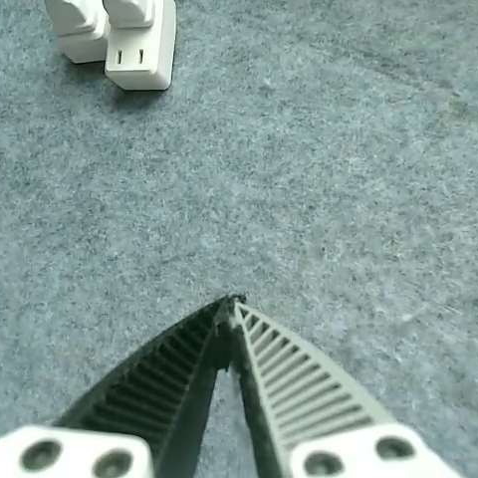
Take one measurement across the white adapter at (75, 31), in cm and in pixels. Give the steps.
Actual size ≈ 2.8 cm
Endpoints: (55, 31), (108, 31)
Size in pixels = 108 − 55 = 53 px
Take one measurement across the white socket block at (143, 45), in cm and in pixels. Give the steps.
Actual size ≈ 3.3 cm
Endpoints: (108, 45), (173, 45)
Size in pixels = 173 − 108 = 65 px
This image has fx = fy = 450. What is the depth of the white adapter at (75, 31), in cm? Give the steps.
Depth = focal length × actual size ÷ size in pixels = 450 × 2.8 ÷ 53 = 23.8 cm
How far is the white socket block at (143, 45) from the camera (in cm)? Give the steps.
Depth = focal length × actual size ÷ size in pixels = 450 × 3.3 ÷ 65 = 22.8 cm
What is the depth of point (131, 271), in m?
0.214
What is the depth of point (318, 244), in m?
0.196
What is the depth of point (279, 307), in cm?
19.3
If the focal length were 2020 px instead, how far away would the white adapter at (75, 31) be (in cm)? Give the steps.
Depth = focal length × actual size ÷ size in pixels = 2020 × 2.8 ÷ 53 = 106.7 cm
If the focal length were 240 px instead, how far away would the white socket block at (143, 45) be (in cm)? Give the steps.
Depth = focal length × actual size ÷ size in pixels = 240 × 3.3 ÷ 65 = 12.2 cm
